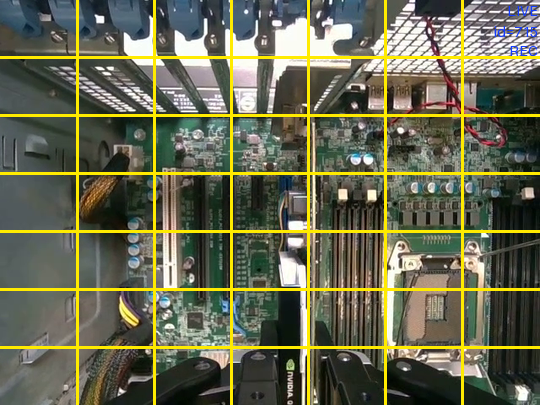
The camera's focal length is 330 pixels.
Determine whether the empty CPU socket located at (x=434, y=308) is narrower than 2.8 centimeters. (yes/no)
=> No
